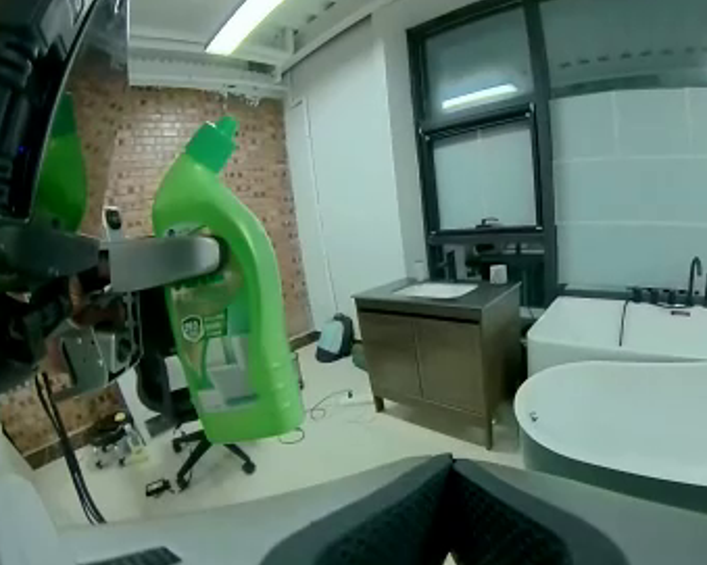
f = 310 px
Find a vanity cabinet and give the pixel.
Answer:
(436, 347)
